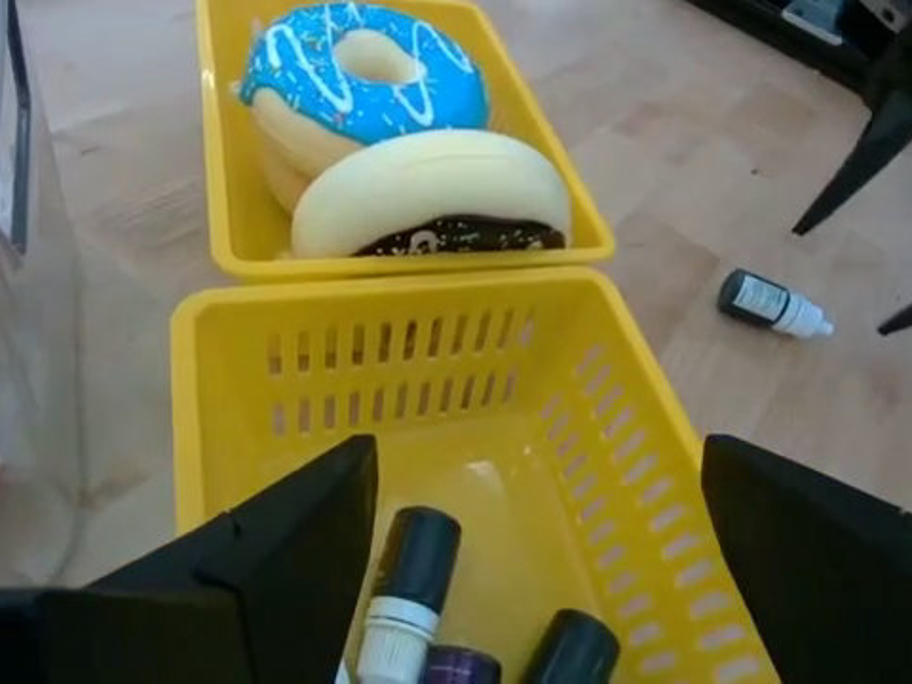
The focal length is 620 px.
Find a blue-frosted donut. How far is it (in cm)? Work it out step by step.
Position in the image: (369, 111)
Endpoints: (260, 37), (489, 114)
Span in pixels = √((489 − 260)² + (114 − 37)²) = 242 px
Real span ≈ 7.8 cm
Distance = focal length × real span / span in pixels = 620 × 7.8 / 242 = 20.0 cm
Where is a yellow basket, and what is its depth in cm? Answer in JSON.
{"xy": [491, 367], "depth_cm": 18.6}
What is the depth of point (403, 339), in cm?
16.5
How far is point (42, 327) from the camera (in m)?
0.17
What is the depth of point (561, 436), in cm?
18.9
